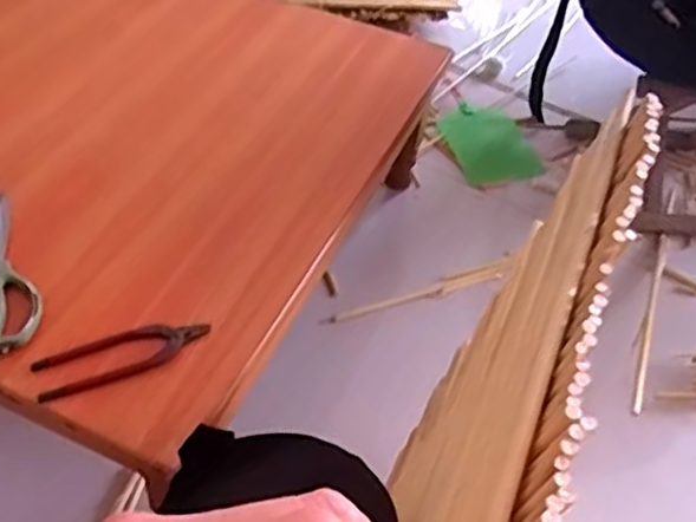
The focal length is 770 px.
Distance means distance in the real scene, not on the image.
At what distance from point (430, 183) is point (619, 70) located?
43.1 cm

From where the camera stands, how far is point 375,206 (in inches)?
47.40

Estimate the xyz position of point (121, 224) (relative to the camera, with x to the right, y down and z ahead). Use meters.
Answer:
(-0.235, -0.037, 0.793)

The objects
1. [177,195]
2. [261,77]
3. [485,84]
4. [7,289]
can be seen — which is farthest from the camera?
[485,84]

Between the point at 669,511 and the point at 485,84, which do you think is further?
the point at 485,84

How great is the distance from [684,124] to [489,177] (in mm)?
313

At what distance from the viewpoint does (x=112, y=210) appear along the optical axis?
805 millimetres

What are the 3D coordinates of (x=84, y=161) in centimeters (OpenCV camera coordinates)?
(-29.9, -11.3, 86.7)

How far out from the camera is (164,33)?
3.422 feet

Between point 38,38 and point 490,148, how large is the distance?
2.339 ft

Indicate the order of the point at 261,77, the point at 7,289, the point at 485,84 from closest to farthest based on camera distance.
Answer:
the point at 7,289 < the point at 261,77 < the point at 485,84

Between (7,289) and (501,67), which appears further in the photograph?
(501,67)

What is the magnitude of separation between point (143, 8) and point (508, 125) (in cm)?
63.5

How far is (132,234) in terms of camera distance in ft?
2.583

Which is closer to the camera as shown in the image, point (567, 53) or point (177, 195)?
point (177, 195)

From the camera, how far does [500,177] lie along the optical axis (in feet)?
4.048

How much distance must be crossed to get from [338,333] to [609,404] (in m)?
0.347

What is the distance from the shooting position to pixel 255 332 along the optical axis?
2.337 ft

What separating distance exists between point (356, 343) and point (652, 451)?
389 millimetres

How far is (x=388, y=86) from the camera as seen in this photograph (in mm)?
979

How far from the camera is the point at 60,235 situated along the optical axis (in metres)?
0.778

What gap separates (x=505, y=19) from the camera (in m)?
1.546

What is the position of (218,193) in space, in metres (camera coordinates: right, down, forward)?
(-0.141, -0.074, 0.836)
